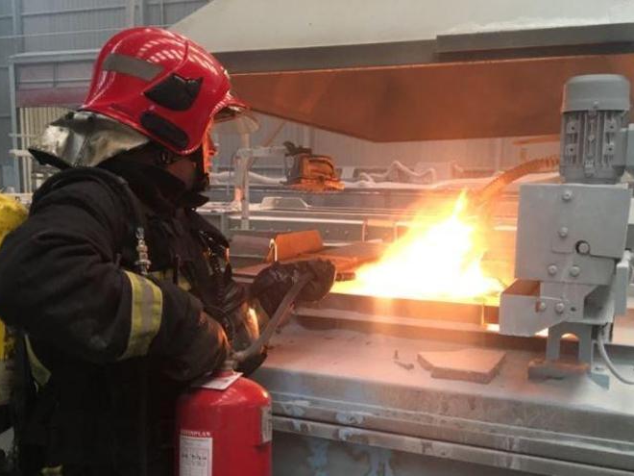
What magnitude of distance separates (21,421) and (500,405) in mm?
1143

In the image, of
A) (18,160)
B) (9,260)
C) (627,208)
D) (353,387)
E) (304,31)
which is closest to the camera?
(9,260)

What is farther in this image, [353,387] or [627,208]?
[353,387]

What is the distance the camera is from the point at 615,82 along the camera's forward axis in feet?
4.49

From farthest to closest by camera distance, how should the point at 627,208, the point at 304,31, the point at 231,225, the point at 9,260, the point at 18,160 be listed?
the point at 18,160 → the point at 231,225 → the point at 304,31 → the point at 627,208 → the point at 9,260

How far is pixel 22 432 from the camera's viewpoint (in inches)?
58.5

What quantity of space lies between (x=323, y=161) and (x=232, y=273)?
37.5 inches

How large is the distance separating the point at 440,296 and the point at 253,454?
0.86m

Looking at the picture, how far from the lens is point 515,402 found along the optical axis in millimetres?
1407

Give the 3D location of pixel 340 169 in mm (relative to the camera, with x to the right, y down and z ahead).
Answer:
(280, -807, 7256)

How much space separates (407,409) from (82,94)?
13.8 metres

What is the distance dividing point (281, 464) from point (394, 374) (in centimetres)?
44

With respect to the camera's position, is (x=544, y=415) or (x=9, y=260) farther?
(x=544, y=415)

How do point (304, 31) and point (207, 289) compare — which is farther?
point (304, 31)

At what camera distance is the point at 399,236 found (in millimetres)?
3626

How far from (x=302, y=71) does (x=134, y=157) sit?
0.70m

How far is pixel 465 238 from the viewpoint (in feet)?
9.47

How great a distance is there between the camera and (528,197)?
4.60 feet

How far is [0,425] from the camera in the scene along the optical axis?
5.02ft

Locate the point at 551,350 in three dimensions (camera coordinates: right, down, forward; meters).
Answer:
(0.60, 0.29, 1.55)

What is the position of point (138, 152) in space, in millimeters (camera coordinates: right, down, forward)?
(-430, -207, 1499)

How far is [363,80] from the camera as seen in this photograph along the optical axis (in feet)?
9.57

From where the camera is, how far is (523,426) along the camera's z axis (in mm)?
1402
